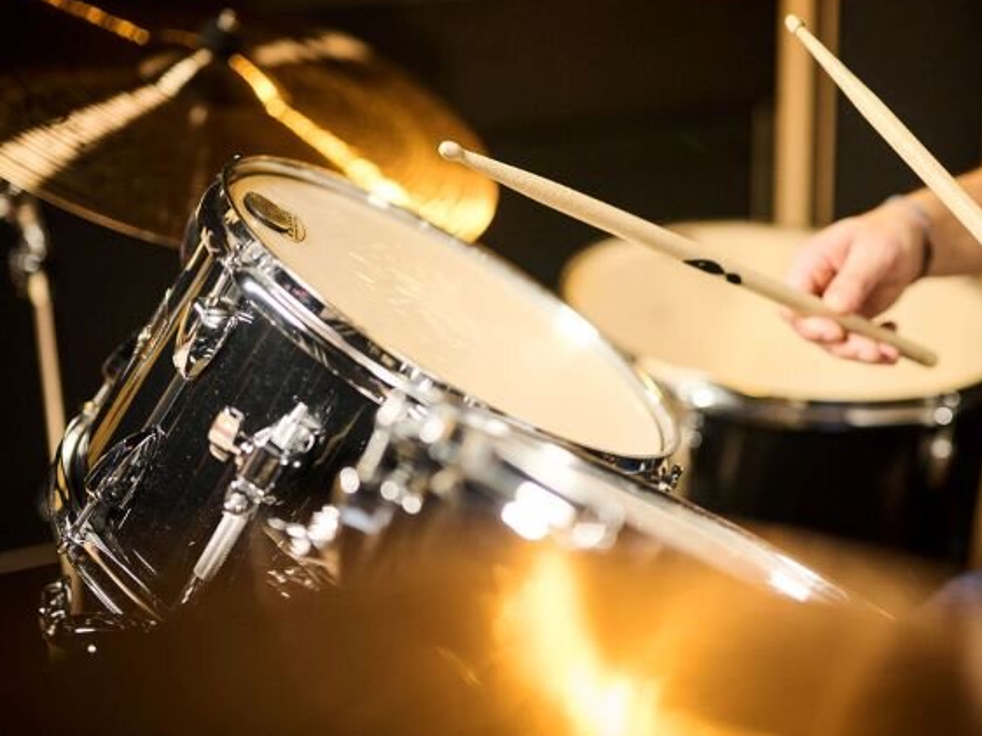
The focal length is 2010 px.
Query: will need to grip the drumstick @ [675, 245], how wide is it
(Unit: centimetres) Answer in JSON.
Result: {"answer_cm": 1.4}
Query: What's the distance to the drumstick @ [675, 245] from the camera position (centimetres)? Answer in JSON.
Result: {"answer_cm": 123.7}
